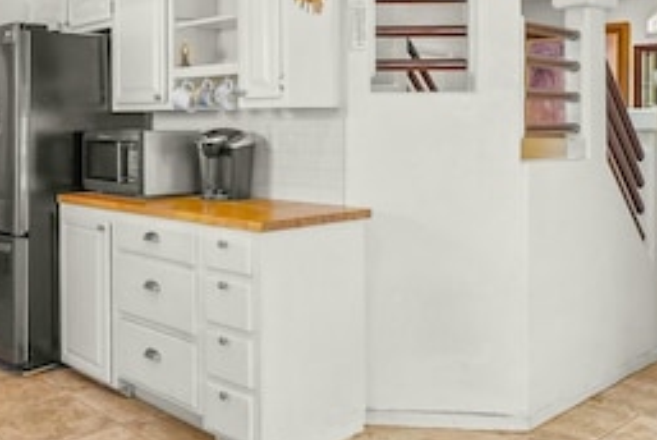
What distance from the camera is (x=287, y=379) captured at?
317 centimetres

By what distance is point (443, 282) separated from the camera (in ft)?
11.9

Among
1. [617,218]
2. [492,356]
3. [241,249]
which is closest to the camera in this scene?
[241,249]

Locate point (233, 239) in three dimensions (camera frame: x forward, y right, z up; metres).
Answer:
(3.10, -0.39, -0.07)

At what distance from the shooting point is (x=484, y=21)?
3.53 meters

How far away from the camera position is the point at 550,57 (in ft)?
13.2

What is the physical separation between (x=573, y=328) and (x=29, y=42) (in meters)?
3.05

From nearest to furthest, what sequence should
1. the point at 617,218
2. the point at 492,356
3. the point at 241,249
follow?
the point at 241,249 < the point at 492,356 < the point at 617,218

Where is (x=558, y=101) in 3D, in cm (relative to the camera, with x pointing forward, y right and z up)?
(424, 116, 64)

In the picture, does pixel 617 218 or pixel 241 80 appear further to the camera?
pixel 617 218

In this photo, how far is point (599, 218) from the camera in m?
4.13

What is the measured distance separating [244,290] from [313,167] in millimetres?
855

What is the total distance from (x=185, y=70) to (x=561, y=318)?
2116 mm

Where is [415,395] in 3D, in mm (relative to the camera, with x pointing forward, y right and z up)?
(3659, 354, -753)

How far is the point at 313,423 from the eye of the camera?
3.30 m

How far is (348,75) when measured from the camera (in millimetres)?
3569

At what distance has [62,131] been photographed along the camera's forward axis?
160 inches

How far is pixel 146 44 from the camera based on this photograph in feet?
13.0

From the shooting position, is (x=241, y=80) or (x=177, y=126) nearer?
(x=241, y=80)

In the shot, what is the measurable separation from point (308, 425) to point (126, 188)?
141cm

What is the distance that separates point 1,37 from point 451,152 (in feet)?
7.90

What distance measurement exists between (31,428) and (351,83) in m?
2.08
